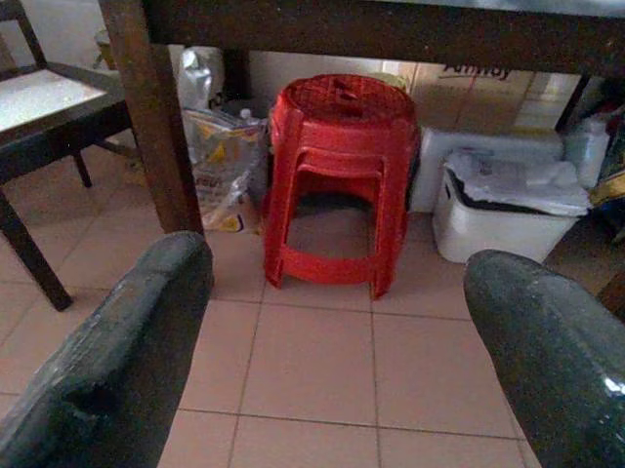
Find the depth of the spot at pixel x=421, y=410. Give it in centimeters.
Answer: About 80.7 centimeters.
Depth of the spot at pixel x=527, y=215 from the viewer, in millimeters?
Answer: That's 952 millimeters.
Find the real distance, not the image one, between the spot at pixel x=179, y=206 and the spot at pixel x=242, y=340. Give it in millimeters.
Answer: Roughly 337 millimeters in a straight line.
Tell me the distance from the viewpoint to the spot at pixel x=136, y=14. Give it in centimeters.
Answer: It's roughly 52.5 centimeters from the lens.
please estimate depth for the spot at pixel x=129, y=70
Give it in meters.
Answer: It's roughly 0.582 meters from the lens.
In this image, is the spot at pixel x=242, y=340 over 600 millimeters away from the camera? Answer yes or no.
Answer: yes
